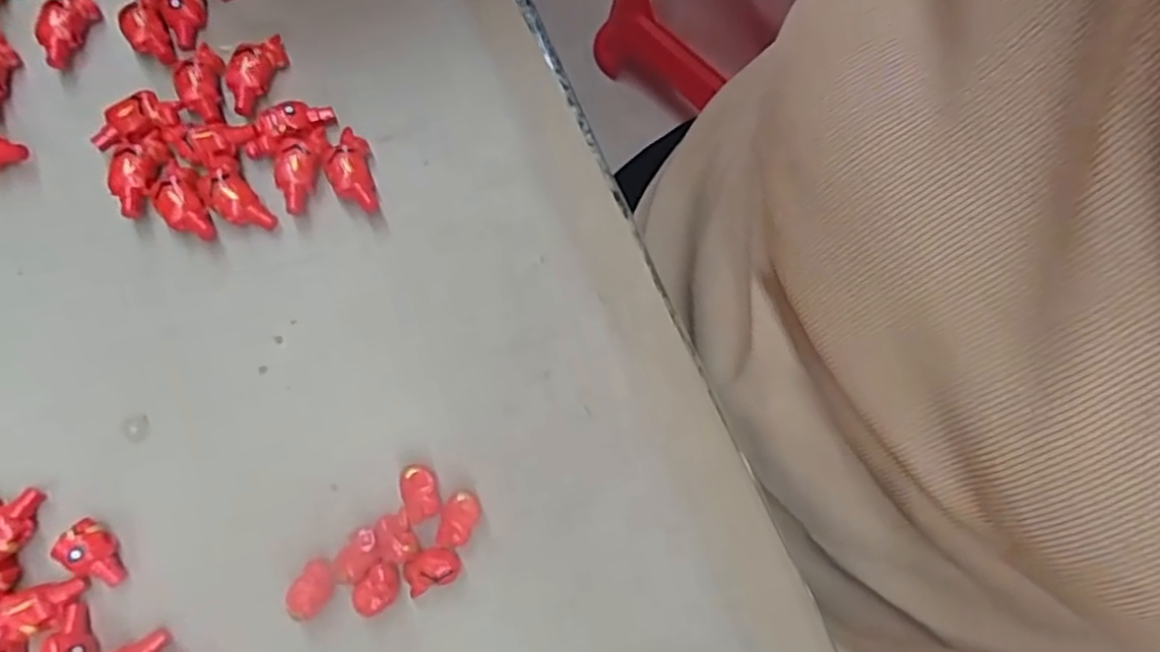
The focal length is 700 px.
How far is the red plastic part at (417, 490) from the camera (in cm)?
26.6
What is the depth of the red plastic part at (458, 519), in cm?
26.5
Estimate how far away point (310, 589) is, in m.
0.254
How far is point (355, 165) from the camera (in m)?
0.287
